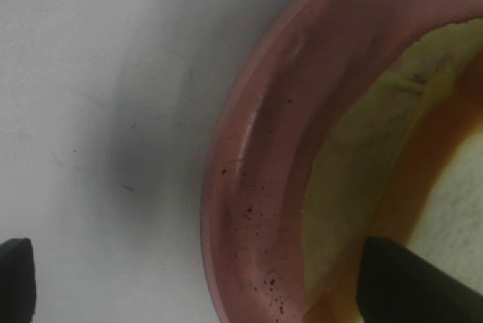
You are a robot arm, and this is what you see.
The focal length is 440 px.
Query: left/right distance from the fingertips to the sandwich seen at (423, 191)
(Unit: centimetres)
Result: 7.1 centimetres to the right
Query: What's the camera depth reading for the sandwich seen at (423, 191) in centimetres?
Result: ~14.1 centimetres
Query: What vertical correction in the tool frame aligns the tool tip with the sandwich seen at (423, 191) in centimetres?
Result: 1.1 centimetres up
